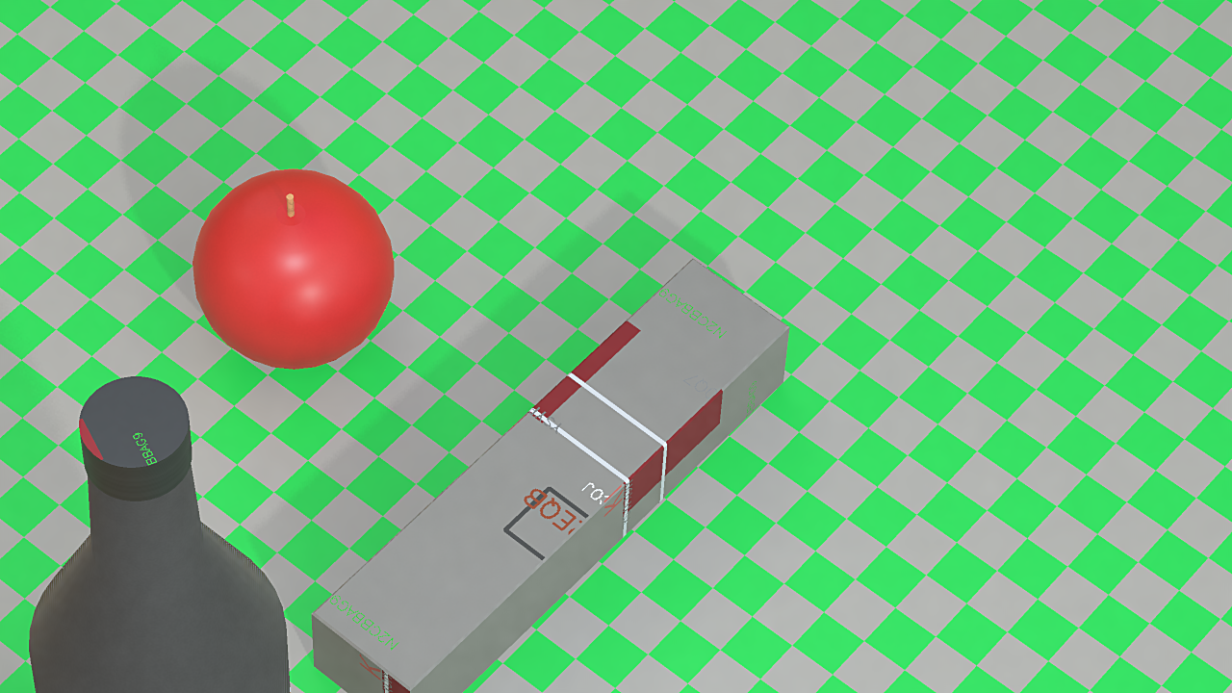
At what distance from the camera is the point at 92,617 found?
1201 millimetres

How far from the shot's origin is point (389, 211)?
5.129ft

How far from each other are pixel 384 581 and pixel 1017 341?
10.43 inches

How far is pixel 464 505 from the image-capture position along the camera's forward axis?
4.747 ft

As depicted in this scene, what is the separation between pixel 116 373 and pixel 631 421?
19.3 cm

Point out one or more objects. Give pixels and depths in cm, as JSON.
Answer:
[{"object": "box", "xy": [553, 493], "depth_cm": 145.1}]

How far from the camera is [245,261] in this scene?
4.835 ft

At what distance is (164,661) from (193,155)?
0.407m

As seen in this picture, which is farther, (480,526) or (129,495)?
(480,526)

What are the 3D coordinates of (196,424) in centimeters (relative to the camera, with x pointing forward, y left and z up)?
(150.6, 15.0, -2.8)

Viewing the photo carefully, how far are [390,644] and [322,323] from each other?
129 millimetres

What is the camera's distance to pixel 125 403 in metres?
1.149

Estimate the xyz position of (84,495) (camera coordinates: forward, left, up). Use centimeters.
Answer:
(148.8, 18.9, -5.3)

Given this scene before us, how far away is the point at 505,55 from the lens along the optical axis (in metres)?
1.607

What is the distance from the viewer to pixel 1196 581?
1.482 m

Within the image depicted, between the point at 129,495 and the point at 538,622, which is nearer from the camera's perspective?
the point at 129,495

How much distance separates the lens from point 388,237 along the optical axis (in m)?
1.505
